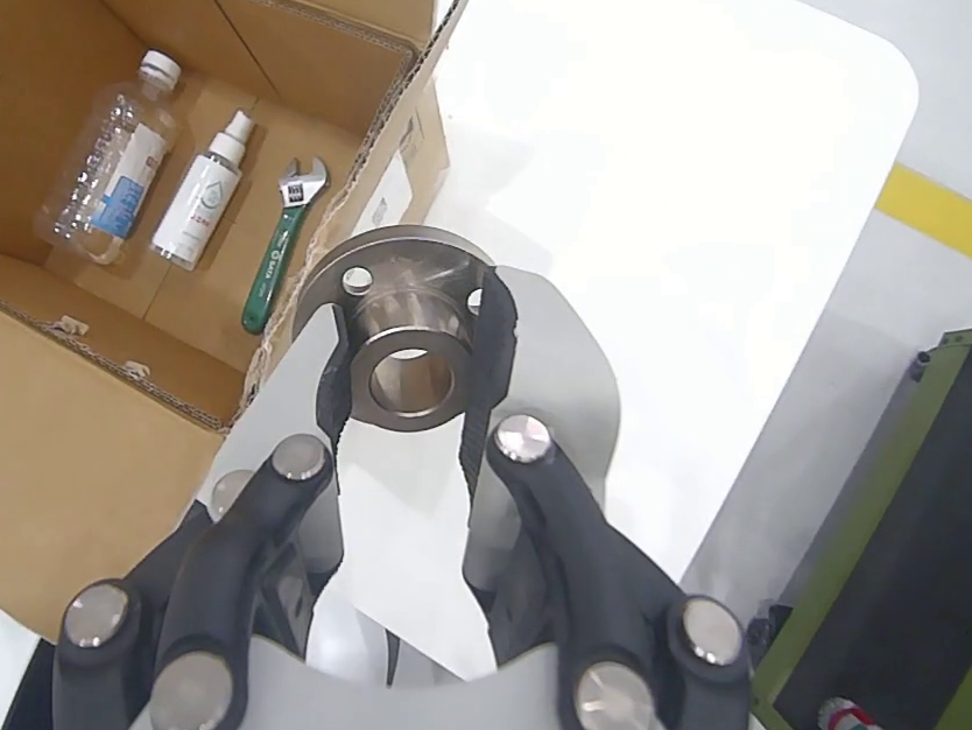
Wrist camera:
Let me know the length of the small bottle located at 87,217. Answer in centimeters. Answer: 17.8 cm
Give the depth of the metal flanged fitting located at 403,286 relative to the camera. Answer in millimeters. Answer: 127 mm
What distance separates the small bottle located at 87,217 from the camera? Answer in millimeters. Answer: 436 mm
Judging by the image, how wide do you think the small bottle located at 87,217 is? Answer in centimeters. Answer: 6.4 cm
